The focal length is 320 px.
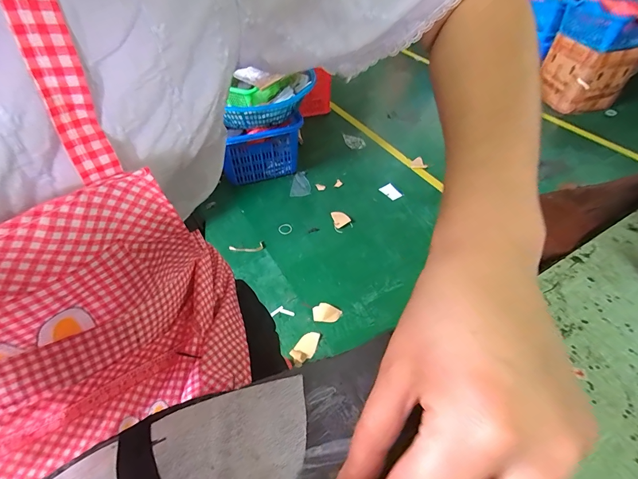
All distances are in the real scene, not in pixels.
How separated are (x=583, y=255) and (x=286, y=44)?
0.292 m

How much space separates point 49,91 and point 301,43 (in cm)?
14.1

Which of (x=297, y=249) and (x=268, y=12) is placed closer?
(x=268, y=12)

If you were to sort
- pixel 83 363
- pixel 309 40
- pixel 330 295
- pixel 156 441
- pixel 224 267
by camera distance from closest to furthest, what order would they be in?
pixel 156 441
pixel 309 40
pixel 83 363
pixel 224 267
pixel 330 295

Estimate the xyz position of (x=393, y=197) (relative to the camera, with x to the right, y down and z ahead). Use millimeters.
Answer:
(351, -199, 1535)

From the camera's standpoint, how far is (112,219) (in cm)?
17.6

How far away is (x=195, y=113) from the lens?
195mm

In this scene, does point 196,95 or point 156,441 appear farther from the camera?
point 196,95

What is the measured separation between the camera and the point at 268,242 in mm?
1314

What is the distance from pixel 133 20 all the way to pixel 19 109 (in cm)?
6.0

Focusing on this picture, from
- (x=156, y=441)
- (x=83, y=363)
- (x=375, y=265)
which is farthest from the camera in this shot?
(x=375, y=265)

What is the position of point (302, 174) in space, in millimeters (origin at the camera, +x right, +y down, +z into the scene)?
(-85, -328, 1637)

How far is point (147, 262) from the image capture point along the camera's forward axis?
0.215 meters

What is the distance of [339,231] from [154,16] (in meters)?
1.248

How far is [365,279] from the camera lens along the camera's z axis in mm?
1206

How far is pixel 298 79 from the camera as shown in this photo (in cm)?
141.8

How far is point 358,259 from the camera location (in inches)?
50.66

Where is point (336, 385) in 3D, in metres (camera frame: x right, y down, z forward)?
(0.010, 0.079, 0.177)

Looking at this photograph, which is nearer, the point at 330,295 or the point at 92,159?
the point at 92,159

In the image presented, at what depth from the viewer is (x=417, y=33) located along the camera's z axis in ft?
0.772

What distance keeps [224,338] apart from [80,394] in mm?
111

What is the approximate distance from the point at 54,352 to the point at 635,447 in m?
0.371

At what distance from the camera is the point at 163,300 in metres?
0.289
